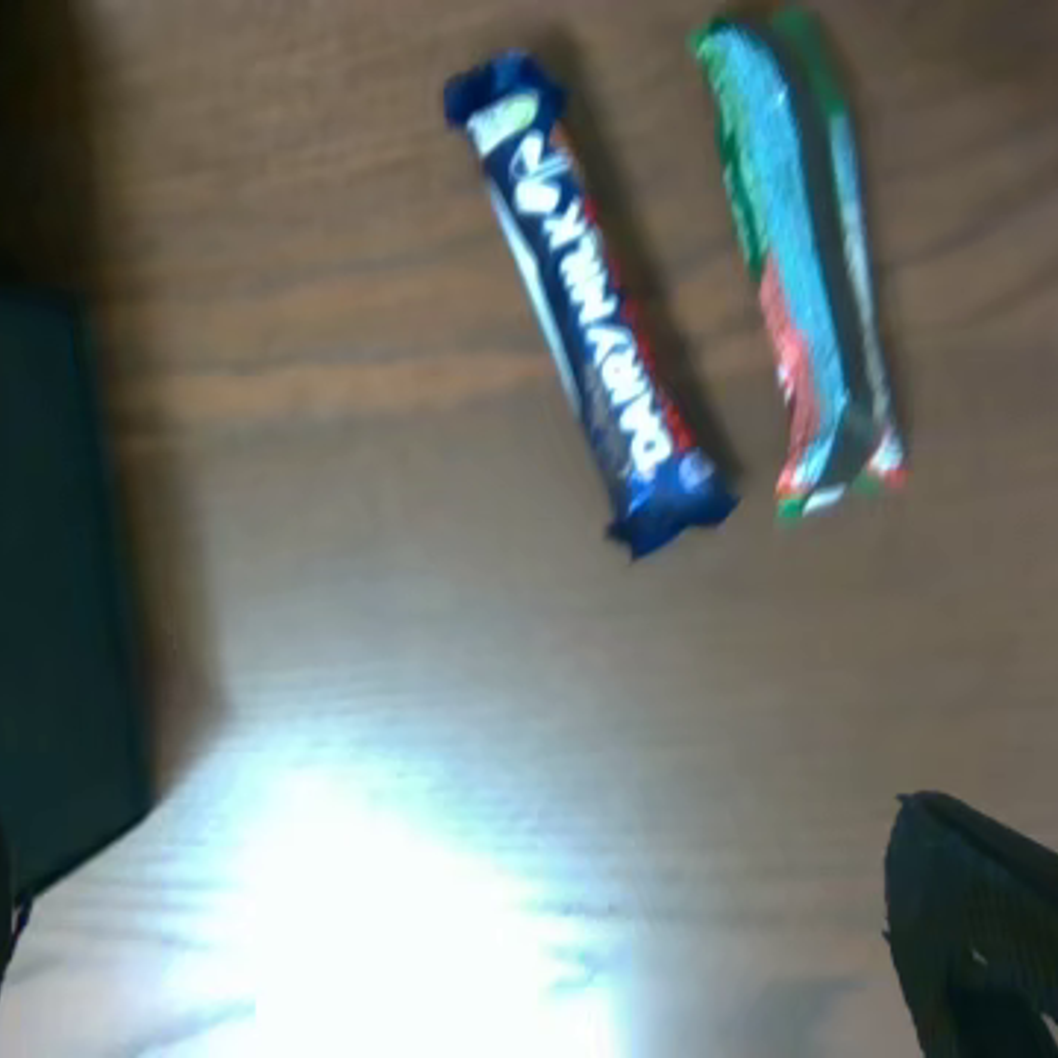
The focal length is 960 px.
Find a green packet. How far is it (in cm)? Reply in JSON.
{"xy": [786, 121], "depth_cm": 24.1}
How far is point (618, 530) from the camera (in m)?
0.269
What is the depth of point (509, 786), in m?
0.300
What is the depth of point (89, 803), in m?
0.297
